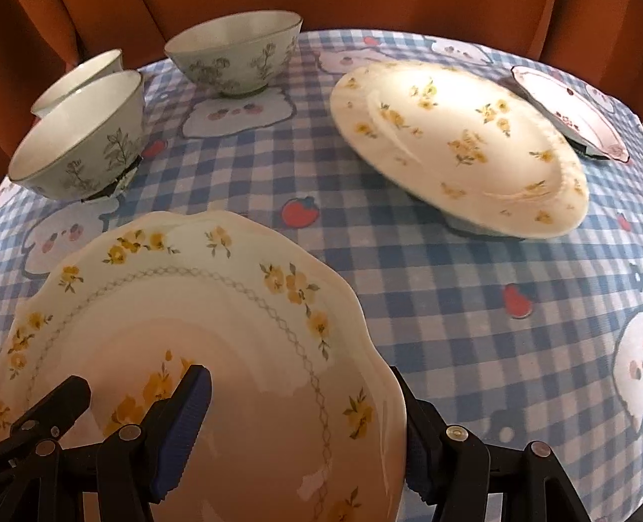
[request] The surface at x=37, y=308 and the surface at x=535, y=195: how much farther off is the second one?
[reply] ~5.4 centimetres
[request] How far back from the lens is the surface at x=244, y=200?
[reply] ~19.1 centimetres
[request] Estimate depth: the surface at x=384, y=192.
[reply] ~19.4 centimetres
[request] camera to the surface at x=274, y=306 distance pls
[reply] ~12.0 centimetres
